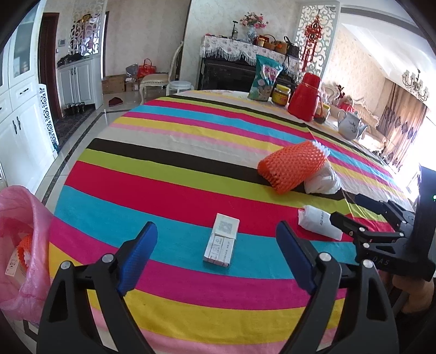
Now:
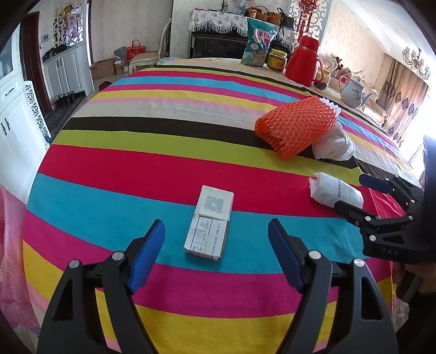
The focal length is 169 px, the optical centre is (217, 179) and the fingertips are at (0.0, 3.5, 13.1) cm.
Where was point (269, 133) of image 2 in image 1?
[269, 172]
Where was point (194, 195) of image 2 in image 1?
[210, 220]
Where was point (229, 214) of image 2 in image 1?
[236, 235]
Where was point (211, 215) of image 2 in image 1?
[223, 235]
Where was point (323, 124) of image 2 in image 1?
[313, 166]
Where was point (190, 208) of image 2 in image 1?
[207, 229]
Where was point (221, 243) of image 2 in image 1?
[230, 254]
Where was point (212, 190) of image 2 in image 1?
[224, 217]
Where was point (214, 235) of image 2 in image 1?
[225, 248]
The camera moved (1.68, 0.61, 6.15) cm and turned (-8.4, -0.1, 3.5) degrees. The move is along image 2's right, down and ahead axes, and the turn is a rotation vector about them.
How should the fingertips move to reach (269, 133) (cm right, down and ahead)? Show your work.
Match in image 1: (269, 172)
Lens distortion: too large to triangulate
Depth ~ 22.5 cm
Right of the camera ~ 7.5 cm
Down from the camera ~ -6.5 cm
From the fingertips = (right, down, depth) - fingertips = (7.5, -6.5, 22.5) - (0.0, 3.5, 13.1) = (7.5, -10.0, 9.4) cm
Is that point where the fingertips would close? no
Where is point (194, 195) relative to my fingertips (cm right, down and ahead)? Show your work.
Match in image 1: (210, 220)
Lens distortion: small
Without the rotation = (210, 220) rotated by (8.4, 0.1, -3.5) degrees = (212, 195)
Shift in x = 212 - 194 = 18 px
Pixels from centre = 212 - 217 = -5 px
Depth = (focal length * move right - pixels from centre * move ahead) / shift = (169 * 1.68 - (-5) * 6.15) / 18 = (283.92 - (-30.75)) / 18 = 314.67 / 18 = 17.5 cm
Right of the camera = (x - centre x) * depth / focal length = (194 - 217) * 17.5 / 169 = -2.4 cm
Down from the camera = (y - centre y) * depth / focal length = (195 - 179) * 17.5 / 169 = 1.7 cm
From the fingertips = (right, down, depth) - fingertips = (-2.4, 1.7, 17.5) - (0.0, 3.5, 13.1) = (-2.4, -1.8, 4.4) cm
Is that point where the fingertips would close? no
